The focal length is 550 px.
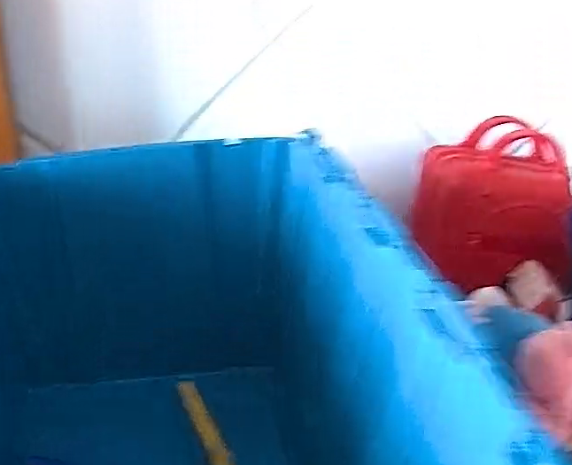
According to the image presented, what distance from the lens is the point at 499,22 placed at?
78.5 centimetres

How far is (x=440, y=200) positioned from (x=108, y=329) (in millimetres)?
502

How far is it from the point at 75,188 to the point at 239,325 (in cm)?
24.8

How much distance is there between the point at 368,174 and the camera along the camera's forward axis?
34.11 inches

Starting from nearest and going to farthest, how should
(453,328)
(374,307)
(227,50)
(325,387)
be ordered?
(453,328) < (374,307) < (325,387) < (227,50)

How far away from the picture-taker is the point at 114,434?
21.78 inches

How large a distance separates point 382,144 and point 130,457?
0.59m

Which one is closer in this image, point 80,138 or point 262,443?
point 262,443

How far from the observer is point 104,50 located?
2.300 ft

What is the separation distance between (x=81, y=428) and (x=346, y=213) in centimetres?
38.3

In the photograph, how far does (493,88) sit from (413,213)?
257 millimetres

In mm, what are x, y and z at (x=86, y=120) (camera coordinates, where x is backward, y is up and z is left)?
(-739, 173, 274)

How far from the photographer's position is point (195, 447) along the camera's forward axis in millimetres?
544

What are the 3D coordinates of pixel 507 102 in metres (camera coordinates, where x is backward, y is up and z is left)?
(-0.850, 0.236, -0.370)

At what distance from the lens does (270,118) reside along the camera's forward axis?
2.620ft

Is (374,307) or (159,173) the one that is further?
(159,173)

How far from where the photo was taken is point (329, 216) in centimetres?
46.8

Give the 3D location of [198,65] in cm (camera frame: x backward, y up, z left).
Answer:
(-74.2, 23.9, 11.2)

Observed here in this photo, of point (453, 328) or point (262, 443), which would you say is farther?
point (262, 443)

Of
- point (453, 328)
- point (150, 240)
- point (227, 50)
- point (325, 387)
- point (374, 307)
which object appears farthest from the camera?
point (227, 50)

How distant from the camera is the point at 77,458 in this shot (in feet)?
1.70

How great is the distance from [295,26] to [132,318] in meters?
0.46

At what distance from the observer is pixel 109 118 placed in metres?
0.74
